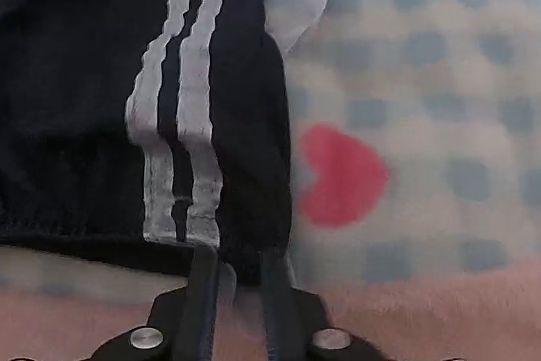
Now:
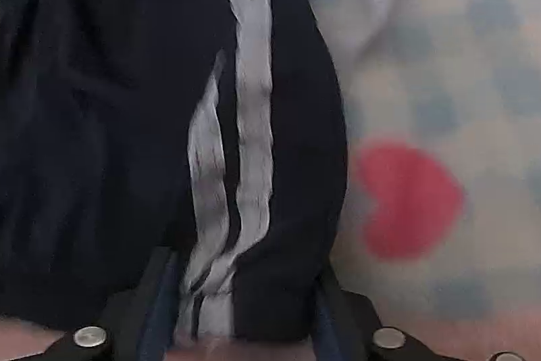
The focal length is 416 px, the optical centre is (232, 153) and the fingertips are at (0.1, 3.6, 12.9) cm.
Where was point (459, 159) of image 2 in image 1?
[383, 146]
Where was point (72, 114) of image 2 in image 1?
[16, 67]
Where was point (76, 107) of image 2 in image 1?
[21, 61]
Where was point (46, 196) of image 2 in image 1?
out of view
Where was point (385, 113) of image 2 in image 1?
[318, 102]
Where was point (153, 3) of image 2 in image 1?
out of view
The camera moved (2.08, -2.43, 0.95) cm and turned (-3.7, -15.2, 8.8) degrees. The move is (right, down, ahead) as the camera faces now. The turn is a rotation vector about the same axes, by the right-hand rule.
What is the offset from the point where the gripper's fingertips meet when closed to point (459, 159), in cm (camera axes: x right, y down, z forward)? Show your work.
Match in image 1: (383, 146)
Lens distortion: large, but it mostly cancels out here
Corrected for the turn = (383, 146) rotated by (3.7, 15.2, -8.8) degrees = (520, 80)
Parallax in y = 80 - 159 = -79 px
Pixels from centre = 80 - 153 = -73 px
Depth = (focal length * move down - pixels from centre * move ahead) / parallax = (416 * (-2.43) - (-73) * 0.95) / (-79) = (-1010.88 - (-69.35)) / (-79) = -941.53 / (-79) = 11.9 cm
Right of the camera: about 7.2 cm
Down from the camera: about 0.2 cm
From the fingertips = (right, down, depth) - fingertips = (7.2, 0.2, 11.9) - (0.1, 3.6, 12.9) = (7.1, -3.4, -1.0) cm
Between the fingers? no
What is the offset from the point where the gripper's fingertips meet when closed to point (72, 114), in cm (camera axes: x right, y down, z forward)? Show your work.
Match in image 1: (16, 67)
Lens distortion: too large to triangulate
Depth: about 18.6 cm
Right of the camera: about -7.6 cm
Down from the camera: about -1.9 cm
From the fingertips = (right, down, depth) - fingertips = (-7.6, -1.9, 18.6) - (0.1, 3.6, 12.9) = (-7.7, -5.5, 5.7) cm
Between the fingers? no
